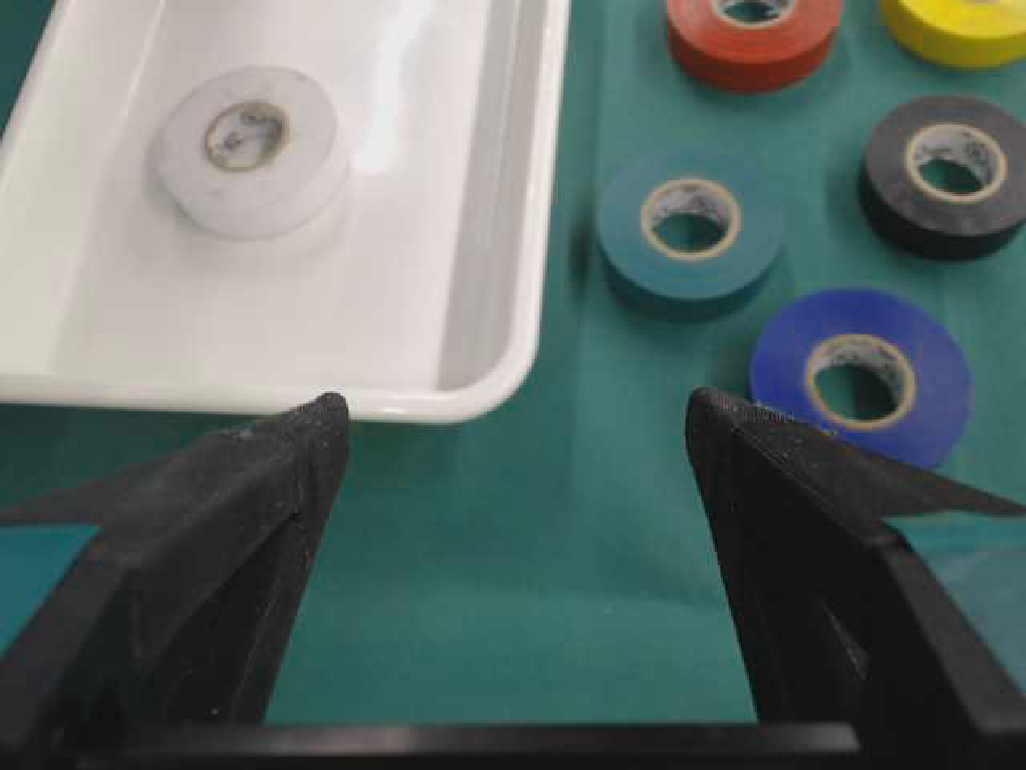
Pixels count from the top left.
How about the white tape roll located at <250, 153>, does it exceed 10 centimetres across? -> No
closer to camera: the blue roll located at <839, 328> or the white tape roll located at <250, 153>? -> blue roll
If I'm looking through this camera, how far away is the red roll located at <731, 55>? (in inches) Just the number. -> 16.5
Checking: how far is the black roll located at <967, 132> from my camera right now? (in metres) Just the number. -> 0.392
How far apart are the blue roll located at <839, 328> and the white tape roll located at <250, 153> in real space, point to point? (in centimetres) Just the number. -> 24.3
